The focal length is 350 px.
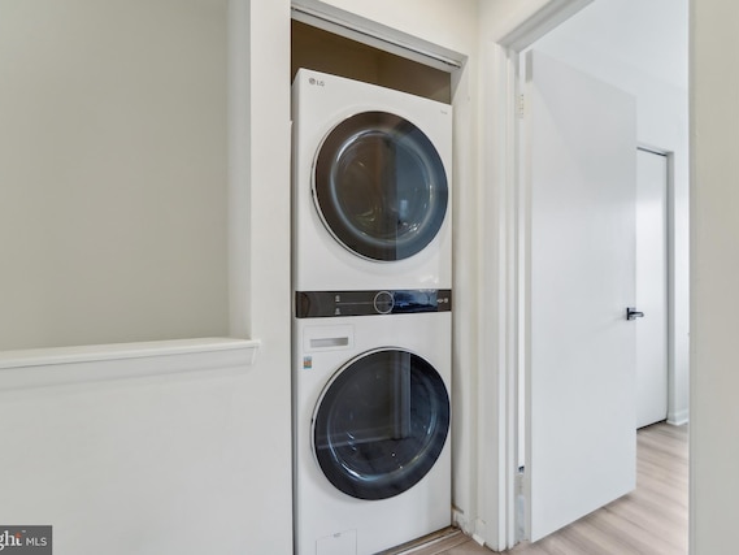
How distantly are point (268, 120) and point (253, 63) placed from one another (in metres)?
0.18

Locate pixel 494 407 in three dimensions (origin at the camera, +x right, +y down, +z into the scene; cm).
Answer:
(52, 54, 143)

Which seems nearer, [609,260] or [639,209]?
[609,260]

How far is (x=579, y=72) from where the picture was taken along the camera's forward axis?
1584mm

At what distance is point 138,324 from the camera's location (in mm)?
1484

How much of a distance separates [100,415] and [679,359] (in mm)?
3565

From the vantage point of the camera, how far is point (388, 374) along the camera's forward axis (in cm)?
140

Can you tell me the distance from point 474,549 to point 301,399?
97cm

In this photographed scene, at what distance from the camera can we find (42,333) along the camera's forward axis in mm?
1346

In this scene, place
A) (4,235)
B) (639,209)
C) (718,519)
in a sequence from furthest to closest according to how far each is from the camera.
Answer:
(639,209), (4,235), (718,519)

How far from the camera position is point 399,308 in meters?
1.41

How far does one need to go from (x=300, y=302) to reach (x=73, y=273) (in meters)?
0.92

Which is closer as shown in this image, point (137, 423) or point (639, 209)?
point (137, 423)

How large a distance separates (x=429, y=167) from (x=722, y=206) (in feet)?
3.07

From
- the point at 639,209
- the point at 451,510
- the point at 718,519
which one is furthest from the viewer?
the point at 639,209

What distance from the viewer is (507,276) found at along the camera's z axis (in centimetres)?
144

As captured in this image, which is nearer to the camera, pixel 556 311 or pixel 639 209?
pixel 556 311

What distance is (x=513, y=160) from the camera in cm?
145

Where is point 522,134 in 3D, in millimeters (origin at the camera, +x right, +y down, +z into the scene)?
(648, -602, 1463)

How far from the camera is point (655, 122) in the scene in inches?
98.3

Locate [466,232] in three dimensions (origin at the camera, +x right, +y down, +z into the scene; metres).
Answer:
(0.43, -0.20, 1.53)

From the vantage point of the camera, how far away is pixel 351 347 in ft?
4.34

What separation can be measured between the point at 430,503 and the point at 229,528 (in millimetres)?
802
